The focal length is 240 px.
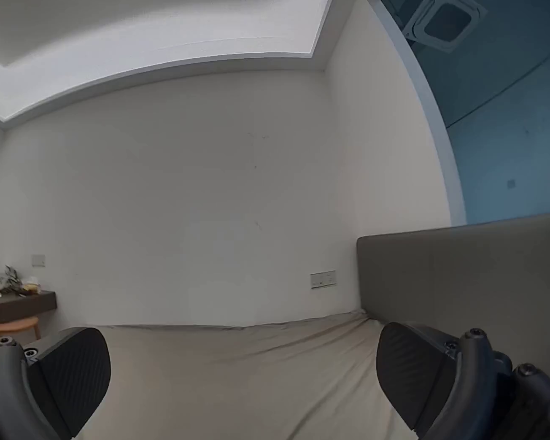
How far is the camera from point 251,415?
56.8 centimetres

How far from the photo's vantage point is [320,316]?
1.50 metres

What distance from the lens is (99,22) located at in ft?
3.56

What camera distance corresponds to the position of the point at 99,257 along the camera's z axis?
134.5cm

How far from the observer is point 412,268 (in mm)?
949

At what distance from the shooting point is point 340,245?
157.3 cm

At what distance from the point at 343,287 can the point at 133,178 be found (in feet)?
5.31

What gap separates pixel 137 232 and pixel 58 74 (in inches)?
73.93

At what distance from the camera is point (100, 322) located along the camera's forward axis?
1293 millimetres

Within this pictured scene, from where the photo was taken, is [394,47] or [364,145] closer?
[394,47]

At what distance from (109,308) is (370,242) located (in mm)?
1753

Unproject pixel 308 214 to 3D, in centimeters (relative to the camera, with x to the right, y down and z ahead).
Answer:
(21.7, -3.2, 156.6)

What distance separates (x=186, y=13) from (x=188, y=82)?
1.961 feet

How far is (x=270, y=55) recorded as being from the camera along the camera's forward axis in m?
1.53

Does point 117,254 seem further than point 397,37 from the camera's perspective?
Yes

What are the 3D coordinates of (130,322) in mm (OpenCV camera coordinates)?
(-957, 710, 1330)

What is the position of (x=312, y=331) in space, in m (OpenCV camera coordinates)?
(0.225, 0.620, 1.255)

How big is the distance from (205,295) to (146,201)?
2.426 feet

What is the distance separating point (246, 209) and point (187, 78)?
1.15 meters

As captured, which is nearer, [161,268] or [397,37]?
[397,37]

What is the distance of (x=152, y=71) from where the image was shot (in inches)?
55.41
